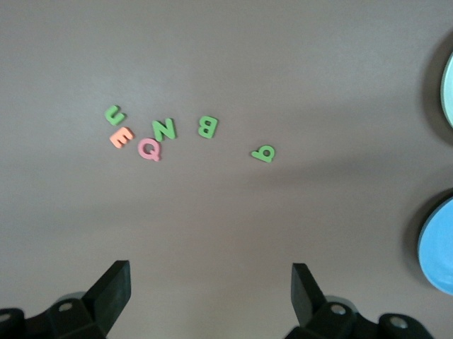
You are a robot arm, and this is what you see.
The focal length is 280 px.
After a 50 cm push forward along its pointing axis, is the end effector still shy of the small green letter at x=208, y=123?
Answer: No.
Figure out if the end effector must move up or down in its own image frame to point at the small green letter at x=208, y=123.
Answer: Up.
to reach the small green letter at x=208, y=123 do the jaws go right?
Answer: No.
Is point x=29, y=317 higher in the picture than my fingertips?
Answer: No.
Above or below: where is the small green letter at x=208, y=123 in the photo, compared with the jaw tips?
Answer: Above.
